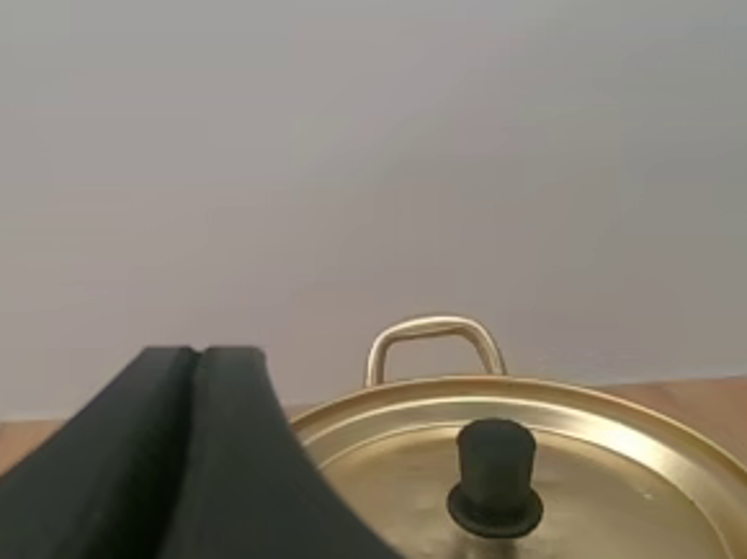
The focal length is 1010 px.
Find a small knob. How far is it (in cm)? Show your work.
Position in the image: (493, 501)
Endpoints: (495, 418), (495, 537)
Size in the image = 537 - 418 = 119 px
Physical size ~ 3.3 cm
Depth = focal length * physical size / size in the image = 1010 * 3.3 / 119 = 28.0 cm
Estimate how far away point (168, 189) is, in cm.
48.2
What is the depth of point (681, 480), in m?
0.32
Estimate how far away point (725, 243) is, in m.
0.50
